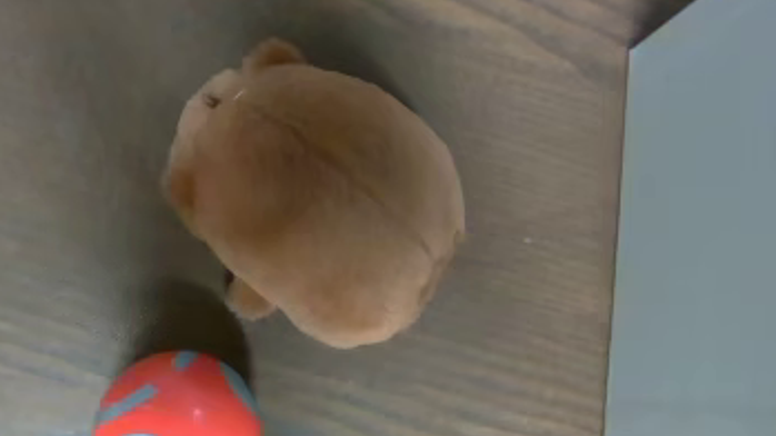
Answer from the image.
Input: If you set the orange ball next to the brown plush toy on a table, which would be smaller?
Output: orange ball
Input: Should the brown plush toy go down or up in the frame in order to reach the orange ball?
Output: down
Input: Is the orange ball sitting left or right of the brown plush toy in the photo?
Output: left
